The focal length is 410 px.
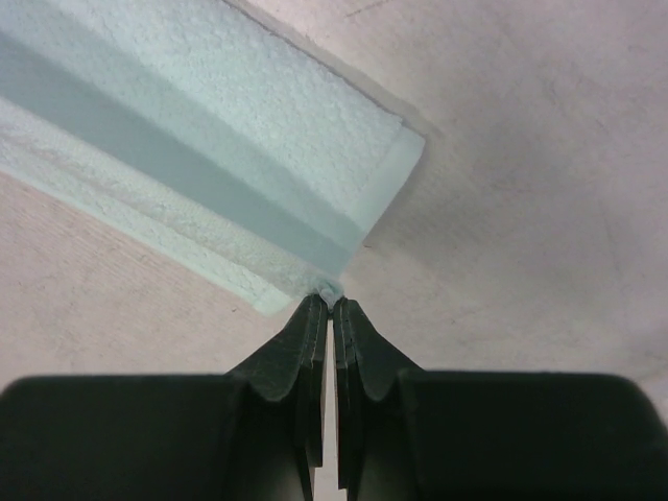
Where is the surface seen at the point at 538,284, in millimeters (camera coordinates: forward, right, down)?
(194, 98, 17)

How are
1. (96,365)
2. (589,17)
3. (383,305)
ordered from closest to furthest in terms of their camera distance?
(589,17) → (383,305) → (96,365)

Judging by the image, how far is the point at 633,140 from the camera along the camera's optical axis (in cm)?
15.3

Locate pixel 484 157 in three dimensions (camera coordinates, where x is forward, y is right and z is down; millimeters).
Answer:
(164, 61, -37)

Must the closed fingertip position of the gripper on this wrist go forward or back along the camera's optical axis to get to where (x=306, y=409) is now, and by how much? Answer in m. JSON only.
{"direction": "back", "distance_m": 0.078}

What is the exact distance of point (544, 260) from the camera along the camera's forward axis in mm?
186

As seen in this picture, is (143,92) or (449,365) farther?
(449,365)

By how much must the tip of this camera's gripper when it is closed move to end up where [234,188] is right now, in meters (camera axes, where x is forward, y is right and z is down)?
(0.028, -0.039, -0.045)

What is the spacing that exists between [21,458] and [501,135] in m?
0.167

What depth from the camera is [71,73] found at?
0.161 meters

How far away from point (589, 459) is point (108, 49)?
18.8cm

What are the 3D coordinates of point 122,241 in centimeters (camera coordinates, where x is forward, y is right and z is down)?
(21.0, -10.7, -0.4)

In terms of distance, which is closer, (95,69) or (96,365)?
(95,69)

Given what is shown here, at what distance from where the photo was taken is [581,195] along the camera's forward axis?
167 mm

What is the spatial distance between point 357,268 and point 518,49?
0.112 m

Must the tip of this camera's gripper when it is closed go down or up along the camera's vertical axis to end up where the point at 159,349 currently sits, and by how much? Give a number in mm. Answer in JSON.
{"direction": "down", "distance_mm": 43}

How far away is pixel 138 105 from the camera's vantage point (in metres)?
0.165

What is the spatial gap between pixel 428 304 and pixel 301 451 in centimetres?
15.4

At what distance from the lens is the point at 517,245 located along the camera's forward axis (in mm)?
184

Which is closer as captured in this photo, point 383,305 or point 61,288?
point 383,305

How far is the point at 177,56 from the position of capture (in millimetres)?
155

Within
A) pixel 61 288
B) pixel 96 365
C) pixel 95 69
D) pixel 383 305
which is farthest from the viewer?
pixel 96 365

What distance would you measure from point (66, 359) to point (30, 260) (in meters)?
0.083

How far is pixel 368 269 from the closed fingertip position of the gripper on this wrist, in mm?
56

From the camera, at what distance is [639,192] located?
0.163 metres

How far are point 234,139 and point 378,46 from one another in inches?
2.64

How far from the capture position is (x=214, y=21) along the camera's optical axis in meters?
0.148
